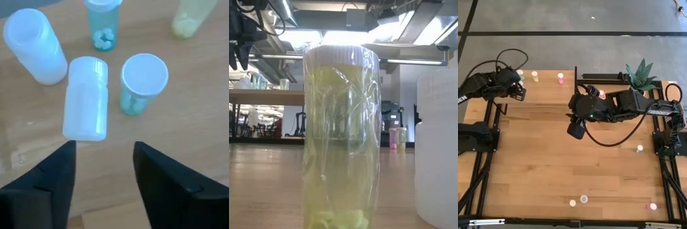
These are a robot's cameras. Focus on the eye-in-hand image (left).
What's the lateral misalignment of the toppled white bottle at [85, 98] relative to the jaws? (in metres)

Close to 0.011 metres to the left.

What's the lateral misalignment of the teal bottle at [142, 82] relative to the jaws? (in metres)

Close to 0.021 metres to the right.

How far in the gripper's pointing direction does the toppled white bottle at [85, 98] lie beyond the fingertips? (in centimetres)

It's 4.6 centimetres.

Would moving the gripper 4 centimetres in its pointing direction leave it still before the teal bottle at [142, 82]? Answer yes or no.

No

